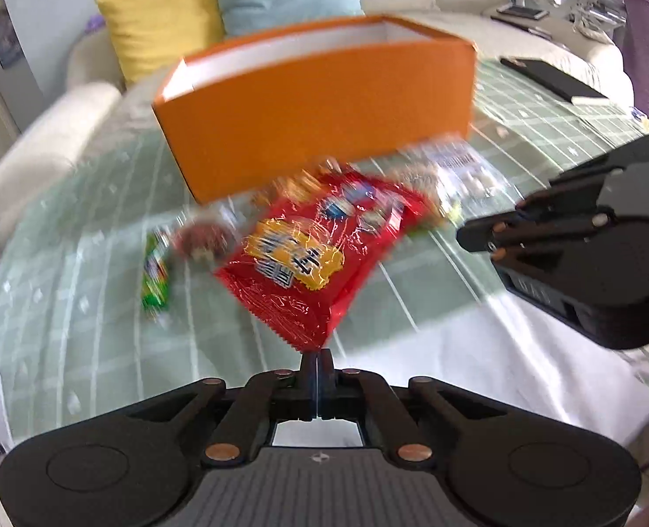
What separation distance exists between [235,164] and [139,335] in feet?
0.534

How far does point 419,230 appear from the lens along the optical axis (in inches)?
9.44

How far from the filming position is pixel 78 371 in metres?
0.198

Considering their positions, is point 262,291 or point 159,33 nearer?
point 262,291

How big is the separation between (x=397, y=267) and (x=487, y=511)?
0.189 m

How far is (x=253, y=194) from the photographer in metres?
0.294

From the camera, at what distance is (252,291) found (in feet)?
0.548

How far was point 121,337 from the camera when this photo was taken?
0.703ft

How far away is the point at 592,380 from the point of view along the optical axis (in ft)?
0.473

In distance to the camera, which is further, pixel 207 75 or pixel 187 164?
pixel 207 75

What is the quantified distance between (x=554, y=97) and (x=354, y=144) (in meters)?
0.417

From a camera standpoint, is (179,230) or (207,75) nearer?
(179,230)

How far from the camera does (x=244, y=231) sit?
259mm

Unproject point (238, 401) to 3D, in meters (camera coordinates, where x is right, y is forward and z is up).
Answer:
(-0.023, 0.080, -0.037)

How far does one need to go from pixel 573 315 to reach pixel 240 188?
275 millimetres

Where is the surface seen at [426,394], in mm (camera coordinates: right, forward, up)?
(29, 84, -37)

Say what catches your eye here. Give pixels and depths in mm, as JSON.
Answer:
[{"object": "red snack bag", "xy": [319, 259], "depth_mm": 169}, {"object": "orange box", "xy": [319, 114], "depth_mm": 253}]

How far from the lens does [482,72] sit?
0.463m
